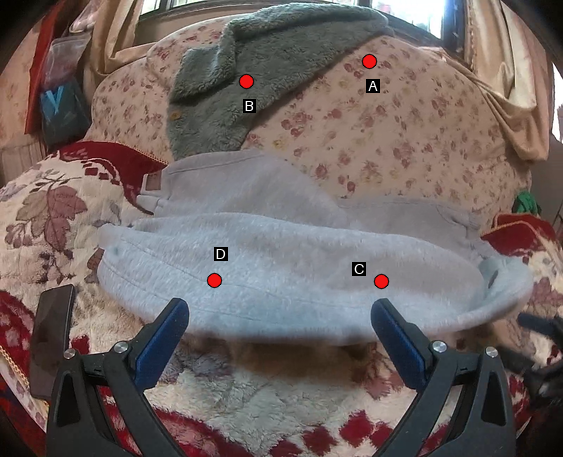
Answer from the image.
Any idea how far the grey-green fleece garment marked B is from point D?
~399 mm
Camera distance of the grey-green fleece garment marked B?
~365 mm
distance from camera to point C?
~221 mm
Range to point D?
~220 mm
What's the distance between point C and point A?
~509 mm
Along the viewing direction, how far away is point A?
~364 mm
